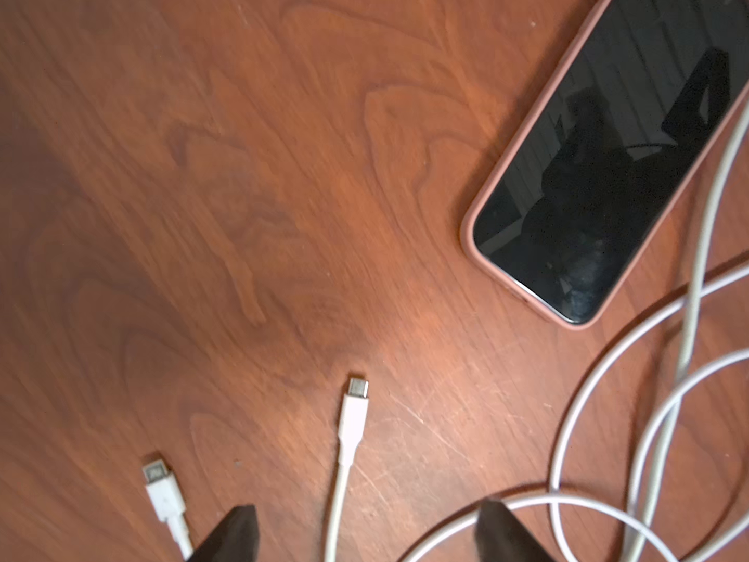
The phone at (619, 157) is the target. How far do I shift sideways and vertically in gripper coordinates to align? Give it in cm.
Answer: 11.1 to the right, 7.6 up
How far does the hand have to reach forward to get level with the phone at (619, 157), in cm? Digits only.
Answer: 10.7
